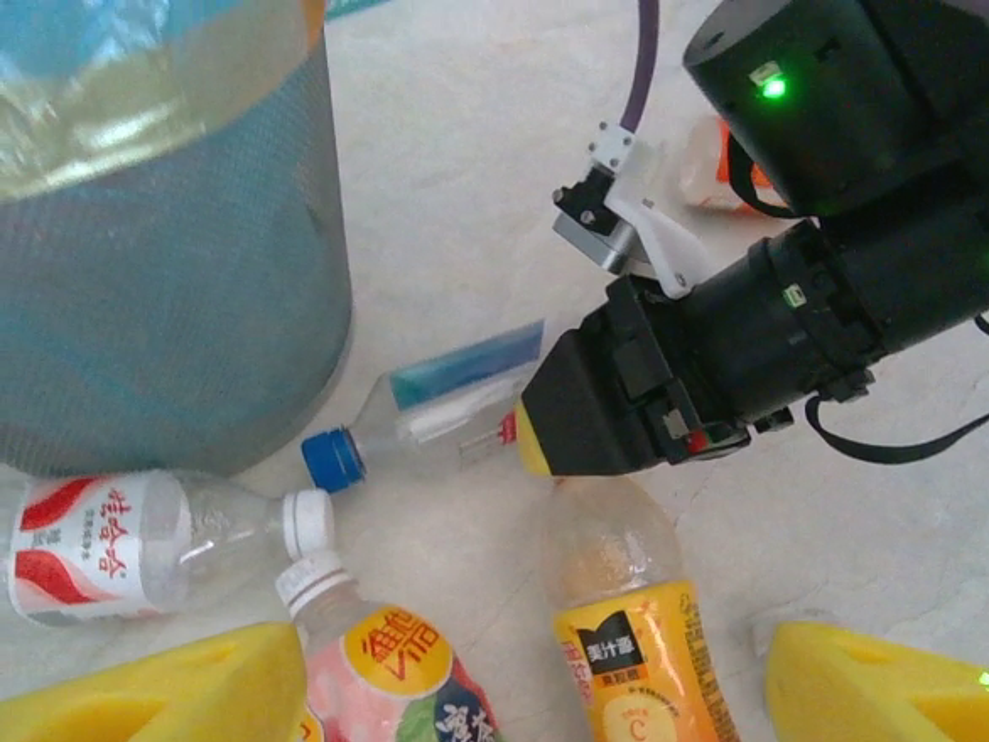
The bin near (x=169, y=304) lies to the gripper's left.
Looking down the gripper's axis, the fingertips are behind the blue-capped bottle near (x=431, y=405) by 241 mm.
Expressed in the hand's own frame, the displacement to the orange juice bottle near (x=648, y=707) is 44 mm to the right, 139 mm down and 106 mm forward.
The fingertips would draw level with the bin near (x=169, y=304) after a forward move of 150 mm.
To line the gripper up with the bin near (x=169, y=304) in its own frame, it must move 5 mm up.
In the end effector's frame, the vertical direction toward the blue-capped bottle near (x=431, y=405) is down.
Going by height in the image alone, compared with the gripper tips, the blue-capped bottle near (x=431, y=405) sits higher.
